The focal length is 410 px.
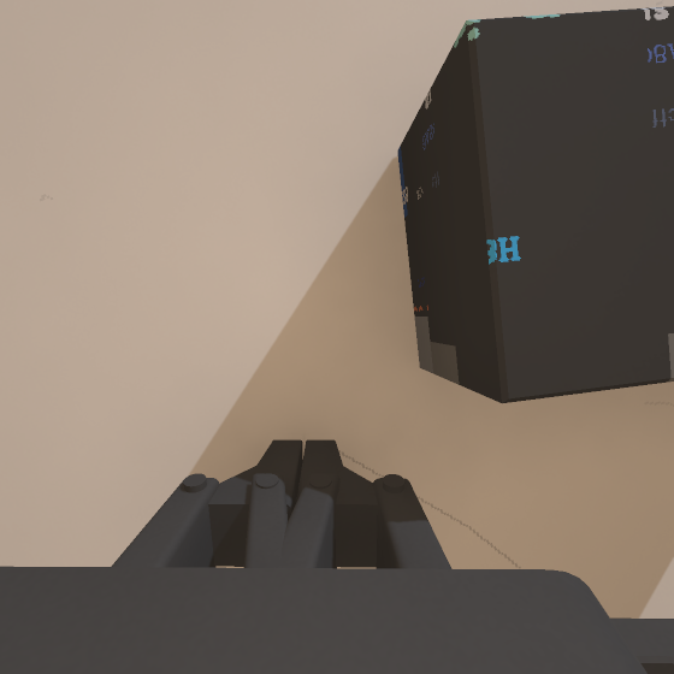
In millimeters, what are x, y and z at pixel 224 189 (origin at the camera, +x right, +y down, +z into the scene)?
(-29, -39, 109)

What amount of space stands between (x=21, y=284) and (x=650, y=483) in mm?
181

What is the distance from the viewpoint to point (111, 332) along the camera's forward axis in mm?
108

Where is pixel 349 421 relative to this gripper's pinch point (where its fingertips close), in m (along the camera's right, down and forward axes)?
(0.012, -0.011, 0.004)

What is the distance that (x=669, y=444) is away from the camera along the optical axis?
120mm

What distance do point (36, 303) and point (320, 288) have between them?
73 millimetres

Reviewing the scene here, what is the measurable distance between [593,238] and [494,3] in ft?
0.289

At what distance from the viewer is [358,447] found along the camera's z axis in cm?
11.4

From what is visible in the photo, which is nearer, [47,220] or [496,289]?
[496,289]

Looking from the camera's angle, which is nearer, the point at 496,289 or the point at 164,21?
the point at 496,289

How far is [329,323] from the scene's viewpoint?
0.367ft

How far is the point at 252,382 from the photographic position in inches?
4.37

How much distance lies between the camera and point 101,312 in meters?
0.108

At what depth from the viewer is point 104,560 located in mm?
110

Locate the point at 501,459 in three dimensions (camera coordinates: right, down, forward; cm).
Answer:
(4.6, 3.4, 11.7)

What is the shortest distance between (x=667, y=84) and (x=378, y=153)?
0.062m

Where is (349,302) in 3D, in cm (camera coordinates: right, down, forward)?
(0.3, -0.9, 11.2)

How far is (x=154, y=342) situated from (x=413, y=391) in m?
0.071

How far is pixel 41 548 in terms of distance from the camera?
0.109m

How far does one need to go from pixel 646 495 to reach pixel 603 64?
11.5 centimetres

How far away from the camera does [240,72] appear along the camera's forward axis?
0.353 feet

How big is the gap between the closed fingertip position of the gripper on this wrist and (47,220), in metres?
0.091

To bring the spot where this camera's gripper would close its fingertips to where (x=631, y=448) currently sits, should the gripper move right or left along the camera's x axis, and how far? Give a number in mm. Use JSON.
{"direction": "right", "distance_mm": 93}
